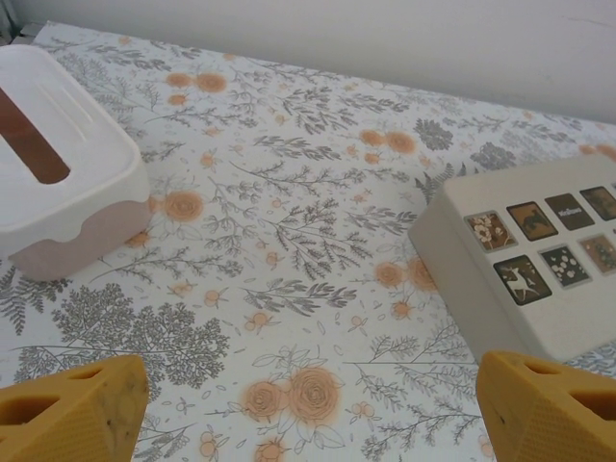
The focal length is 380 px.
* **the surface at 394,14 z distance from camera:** 53 centimeters
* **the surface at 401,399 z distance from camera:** 32 centimeters
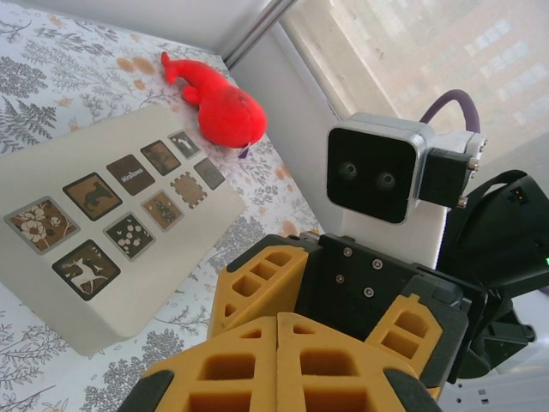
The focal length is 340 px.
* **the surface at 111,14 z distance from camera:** 58 centimeters
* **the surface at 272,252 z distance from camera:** 16 centimeters
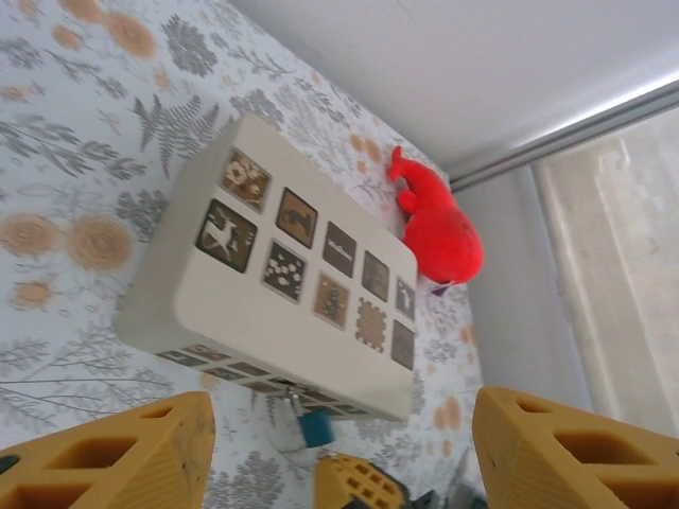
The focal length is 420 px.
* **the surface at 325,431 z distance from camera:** 31 centimeters
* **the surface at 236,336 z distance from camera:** 25 centimeters
